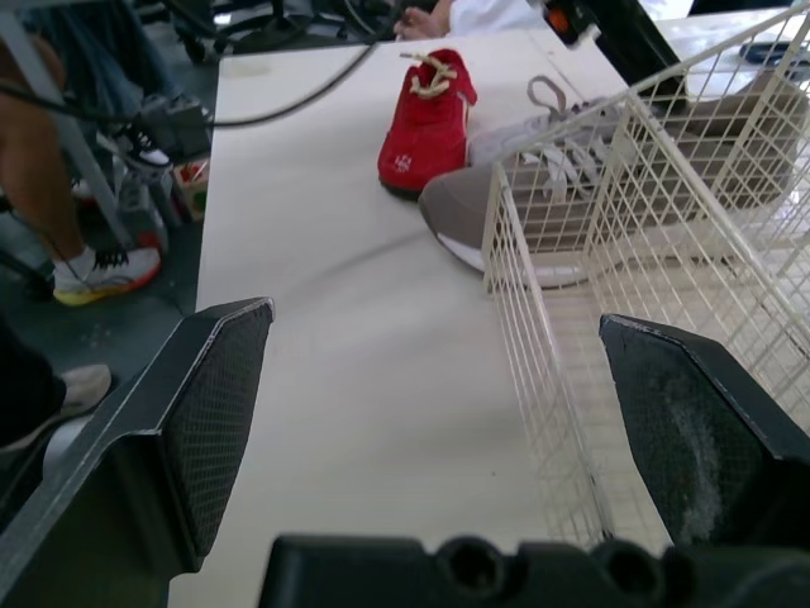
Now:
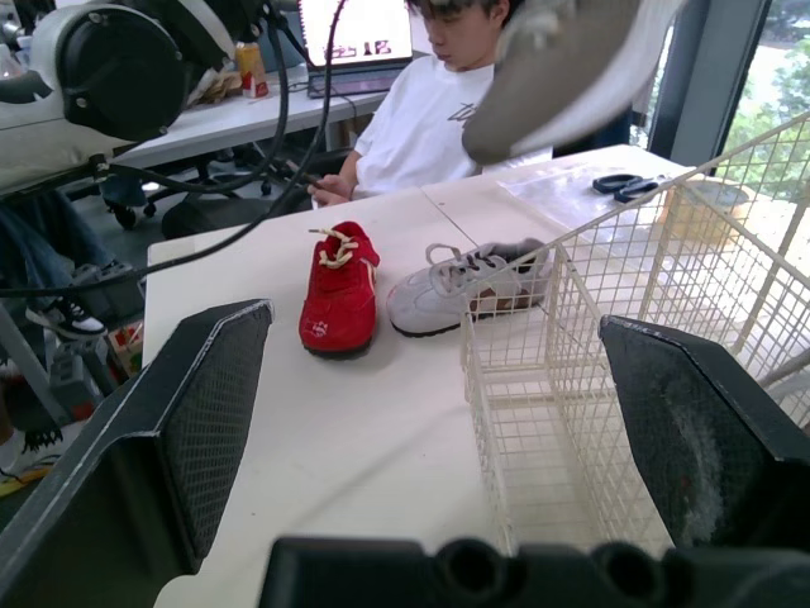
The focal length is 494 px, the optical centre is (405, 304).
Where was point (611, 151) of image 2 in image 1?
[771, 14]
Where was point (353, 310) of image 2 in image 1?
[442, 149]
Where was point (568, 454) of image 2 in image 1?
hidden
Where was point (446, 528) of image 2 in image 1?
[519, 388]
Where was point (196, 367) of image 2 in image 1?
on the gripper
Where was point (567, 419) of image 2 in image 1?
[672, 301]
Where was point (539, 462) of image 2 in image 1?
hidden
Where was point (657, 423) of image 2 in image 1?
on the gripper
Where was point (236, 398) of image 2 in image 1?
on the gripper
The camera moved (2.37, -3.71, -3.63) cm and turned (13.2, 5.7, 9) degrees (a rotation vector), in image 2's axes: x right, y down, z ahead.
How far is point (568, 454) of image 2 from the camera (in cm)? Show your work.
Same point in image 1: hidden, so can't triangulate
Estimated depth ~ 33.2 cm
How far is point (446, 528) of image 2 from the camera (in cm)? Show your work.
Same point in image 1: (519, 388)
Lens distortion: small
With the camera's turn undone = (519, 388) rotated by (-13.2, -5.7, -9) degrees = (495, 492)
Disparity in x = 495 - 446 = 49 px
Pixels from centre = 495 - 405 = 90 px
Depth = (focal length * move right - pixels from centre * move ahead) / disparity = (494 * 2.37 - 90 * (-3.63)) / 49 = (1170.78 - (-326.7)) / 49 = 1497.48 / 49 = 30.6 cm
